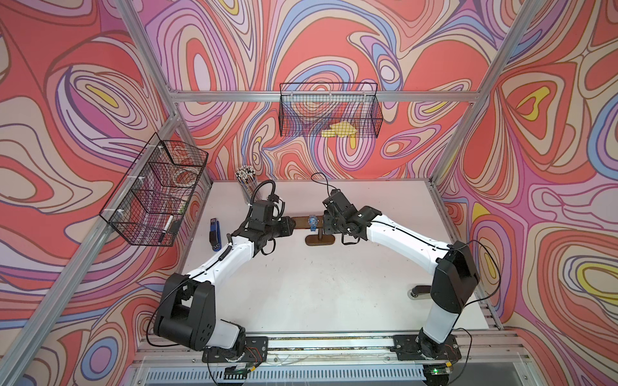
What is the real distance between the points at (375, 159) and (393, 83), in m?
0.36
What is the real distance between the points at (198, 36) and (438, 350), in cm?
120.1
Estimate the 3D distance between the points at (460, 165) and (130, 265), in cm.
132.2
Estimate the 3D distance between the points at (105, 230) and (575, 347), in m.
1.24
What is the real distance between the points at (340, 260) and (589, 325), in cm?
67.5
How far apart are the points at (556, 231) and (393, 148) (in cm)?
65.1
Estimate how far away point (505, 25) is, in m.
0.76
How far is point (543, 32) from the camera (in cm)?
68.0
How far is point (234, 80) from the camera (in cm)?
88.9
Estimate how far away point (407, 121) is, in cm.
102.1
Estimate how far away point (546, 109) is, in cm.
66.5
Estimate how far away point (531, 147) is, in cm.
70.8
